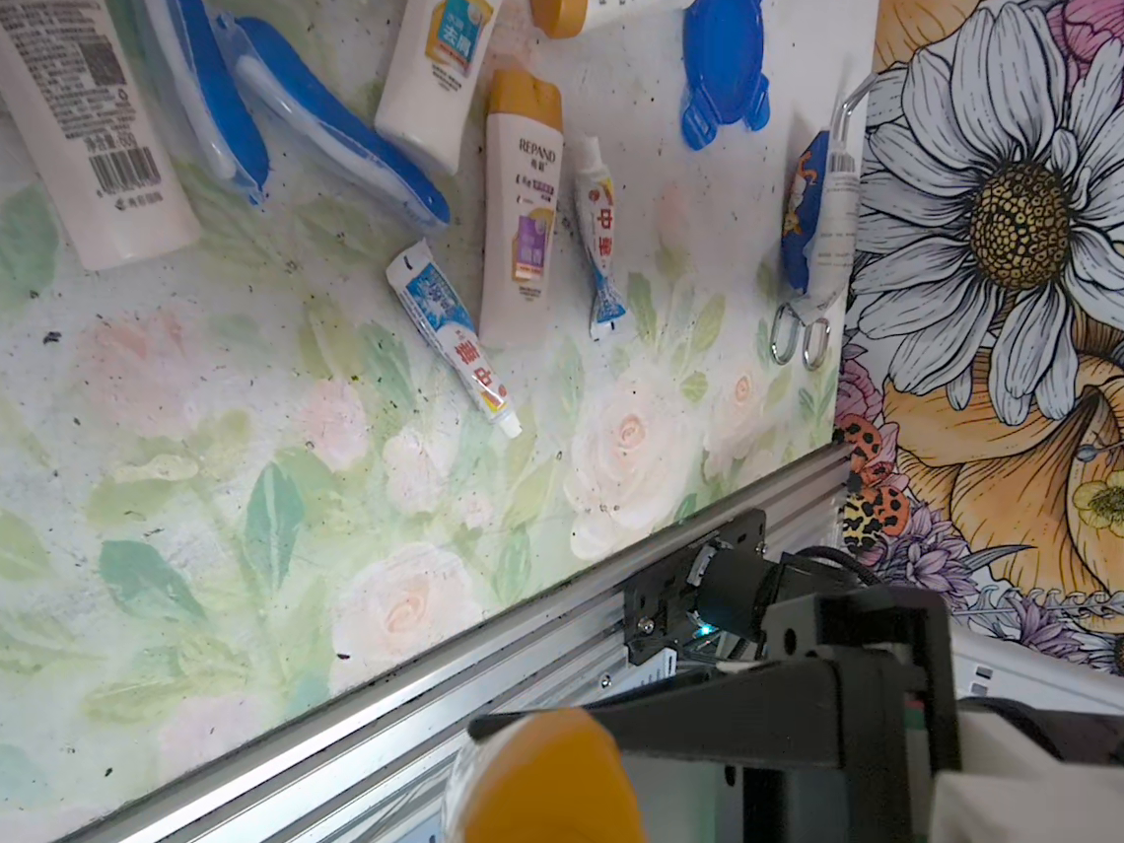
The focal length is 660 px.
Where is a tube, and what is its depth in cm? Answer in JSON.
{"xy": [419, 282], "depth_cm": 31.0}
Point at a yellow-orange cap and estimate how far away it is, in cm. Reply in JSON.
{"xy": [557, 24], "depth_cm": 32.7}
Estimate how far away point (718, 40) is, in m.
0.430
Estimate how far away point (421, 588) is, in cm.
35.7
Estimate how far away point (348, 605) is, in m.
0.326
